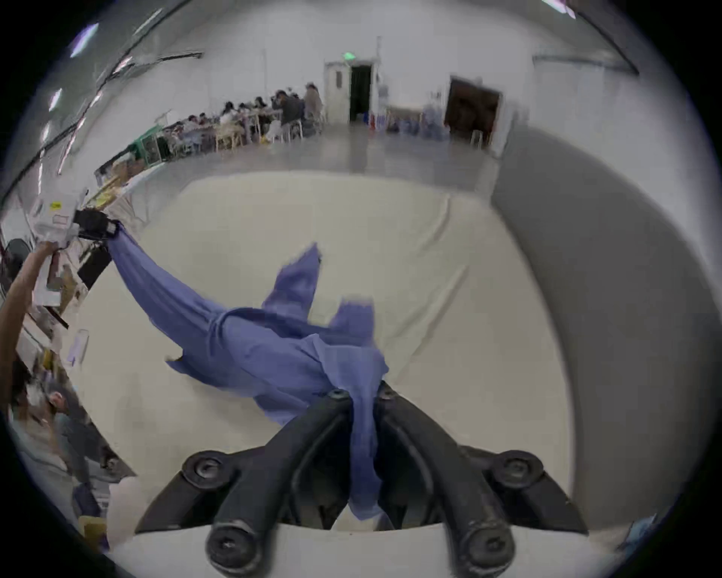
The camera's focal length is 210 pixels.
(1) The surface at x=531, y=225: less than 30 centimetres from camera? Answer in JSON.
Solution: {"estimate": false}
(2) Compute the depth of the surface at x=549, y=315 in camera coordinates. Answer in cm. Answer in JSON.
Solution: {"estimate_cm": 52.1}
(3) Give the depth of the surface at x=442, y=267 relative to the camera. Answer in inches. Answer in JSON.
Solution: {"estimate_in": 26.1}
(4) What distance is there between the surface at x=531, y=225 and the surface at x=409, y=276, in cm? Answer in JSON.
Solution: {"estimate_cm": 57.2}
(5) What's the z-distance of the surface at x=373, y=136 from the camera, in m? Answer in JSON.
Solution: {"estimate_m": 4.573}
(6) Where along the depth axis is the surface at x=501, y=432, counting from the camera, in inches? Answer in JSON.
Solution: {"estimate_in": 13.5}
